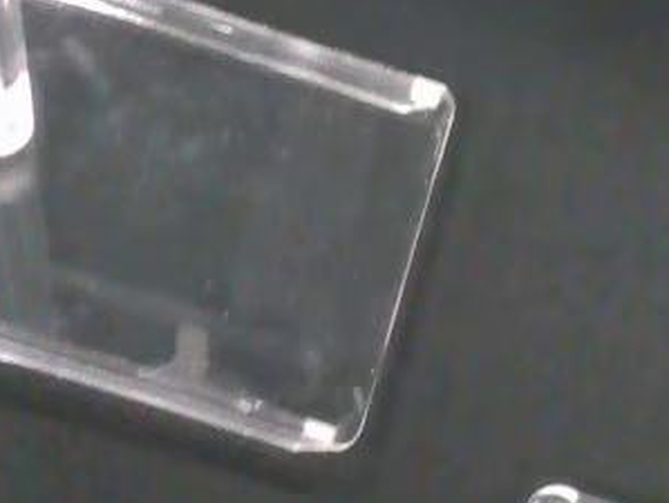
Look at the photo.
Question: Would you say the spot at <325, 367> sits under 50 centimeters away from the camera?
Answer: yes

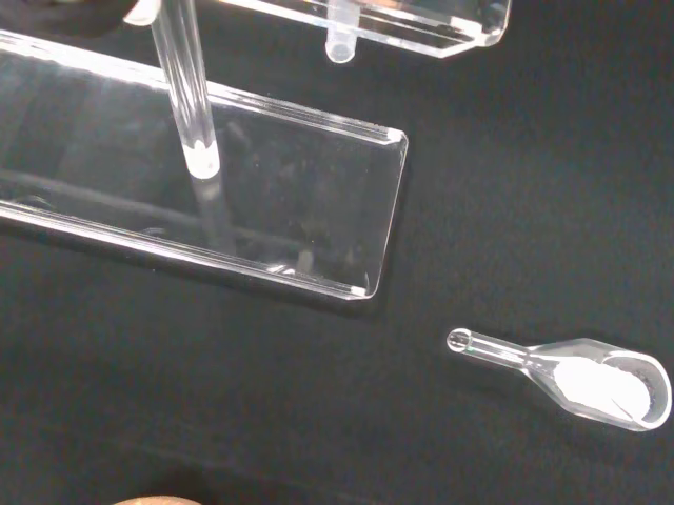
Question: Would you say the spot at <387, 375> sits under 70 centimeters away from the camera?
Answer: yes

